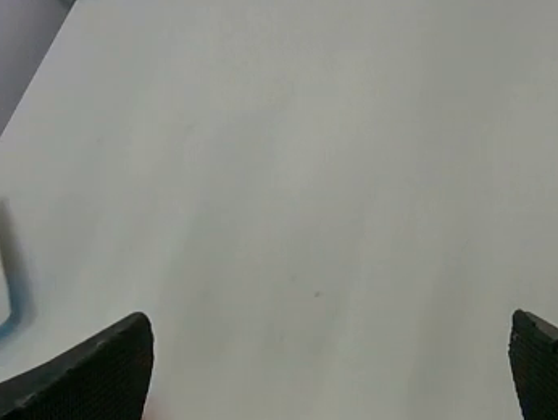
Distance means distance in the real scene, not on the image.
Say how far point (274, 21) is from point (41, 205). -> 334 millimetres
How far is point (403, 146) from where the picture was taken? -> 522 millimetres
does point (510, 293) exceed 230 millimetres in distance from the camera -> Yes
the depth at point (541, 152)? -> 455 millimetres
How far is point (41, 205) from me, looking through this camera? -> 738 millimetres
